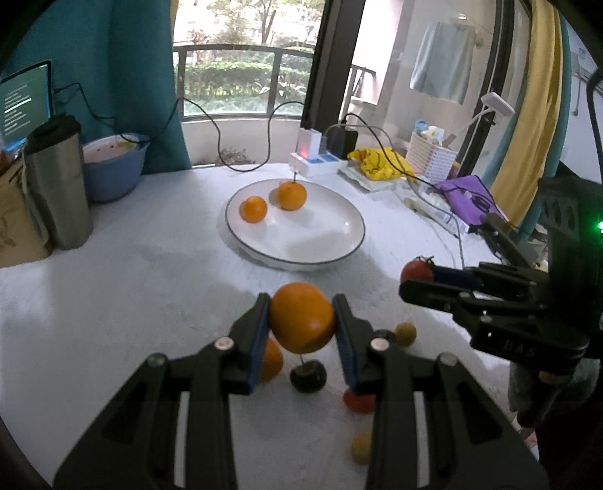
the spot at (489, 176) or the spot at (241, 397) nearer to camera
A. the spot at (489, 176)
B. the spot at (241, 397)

B

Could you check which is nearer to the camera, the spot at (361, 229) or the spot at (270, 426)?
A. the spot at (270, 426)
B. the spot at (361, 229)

A

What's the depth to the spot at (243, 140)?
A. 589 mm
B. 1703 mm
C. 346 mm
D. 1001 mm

B

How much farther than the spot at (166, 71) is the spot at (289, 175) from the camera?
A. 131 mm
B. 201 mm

B

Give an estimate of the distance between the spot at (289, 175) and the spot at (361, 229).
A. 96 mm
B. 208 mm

B

